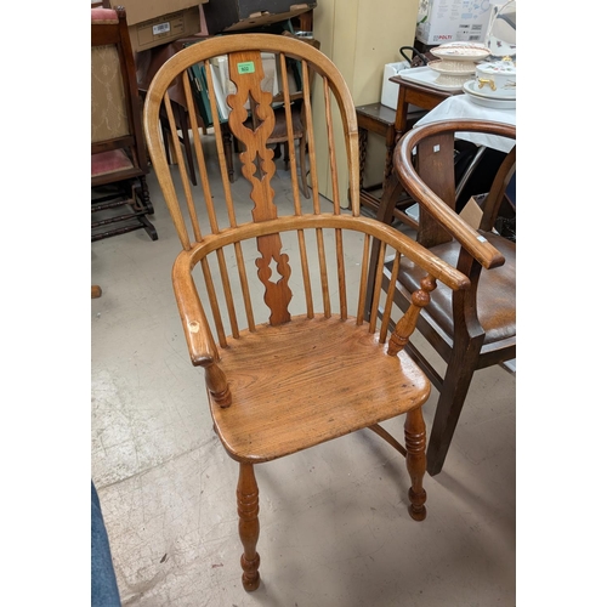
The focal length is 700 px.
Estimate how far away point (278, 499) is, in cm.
172.0
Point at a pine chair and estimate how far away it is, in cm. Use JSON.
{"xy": [284, 282], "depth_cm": 160.6}
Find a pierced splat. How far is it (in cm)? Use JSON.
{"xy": [259, 176], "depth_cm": 158.4}
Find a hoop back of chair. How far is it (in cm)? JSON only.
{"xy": [267, 197], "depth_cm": 156.1}
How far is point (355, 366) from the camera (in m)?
1.505
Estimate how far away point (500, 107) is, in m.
2.100
